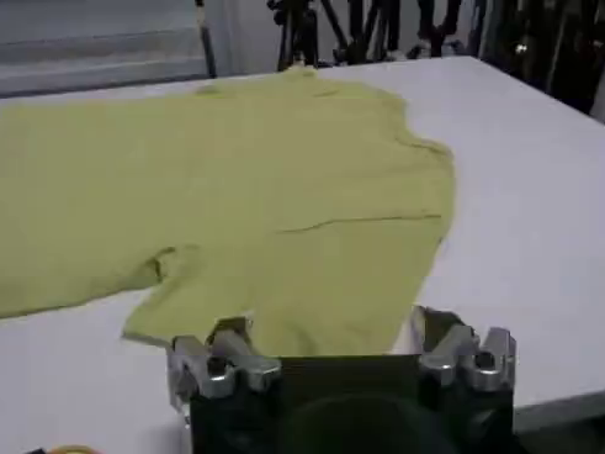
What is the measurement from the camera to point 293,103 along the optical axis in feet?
1.73

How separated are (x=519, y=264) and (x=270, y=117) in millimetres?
335

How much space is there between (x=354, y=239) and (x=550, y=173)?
0.20m

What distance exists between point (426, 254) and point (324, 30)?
131.7cm

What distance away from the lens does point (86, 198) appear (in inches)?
14.25

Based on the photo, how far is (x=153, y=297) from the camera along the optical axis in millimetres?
250

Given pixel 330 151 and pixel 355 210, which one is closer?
pixel 355 210

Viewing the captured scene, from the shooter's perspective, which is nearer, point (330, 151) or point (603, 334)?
point (603, 334)

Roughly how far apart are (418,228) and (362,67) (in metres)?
0.45

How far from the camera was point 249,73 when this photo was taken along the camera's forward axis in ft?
4.99

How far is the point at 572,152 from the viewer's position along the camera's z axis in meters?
0.37

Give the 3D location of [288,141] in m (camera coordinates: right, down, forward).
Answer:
(-0.013, -0.089, 0.429)

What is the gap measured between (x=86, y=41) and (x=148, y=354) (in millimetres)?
1367

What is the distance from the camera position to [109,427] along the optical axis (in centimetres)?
18.7

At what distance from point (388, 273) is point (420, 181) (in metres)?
0.12

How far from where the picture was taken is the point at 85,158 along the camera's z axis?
1.422 ft

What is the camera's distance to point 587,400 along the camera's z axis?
0.18m

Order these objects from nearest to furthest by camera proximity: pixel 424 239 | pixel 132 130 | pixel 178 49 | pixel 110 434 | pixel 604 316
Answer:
pixel 110 434 < pixel 604 316 < pixel 424 239 < pixel 132 130 < pixel 178 49

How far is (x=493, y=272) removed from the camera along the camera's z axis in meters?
0.25

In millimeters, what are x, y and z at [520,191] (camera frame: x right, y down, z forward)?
(177, -28, 320)

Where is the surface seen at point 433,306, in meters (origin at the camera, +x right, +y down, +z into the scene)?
(0.075, 0.045, 0.228)

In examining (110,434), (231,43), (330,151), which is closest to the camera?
(110,434)

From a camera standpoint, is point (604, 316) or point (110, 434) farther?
point (604, 316)
